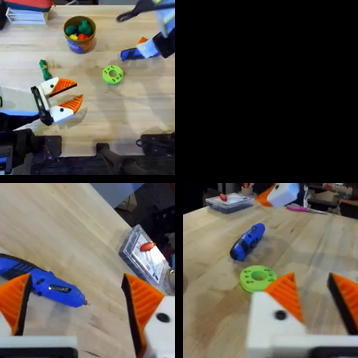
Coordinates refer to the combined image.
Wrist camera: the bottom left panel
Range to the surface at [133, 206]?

1.911 m, roughly.

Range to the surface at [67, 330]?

0.392 m, roughly.

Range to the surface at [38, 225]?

0.391 m, roughly.

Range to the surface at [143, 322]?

0.122 m, roughly.

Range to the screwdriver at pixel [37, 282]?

0.328 m, roughly.

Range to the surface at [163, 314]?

0.125 m, roughly.

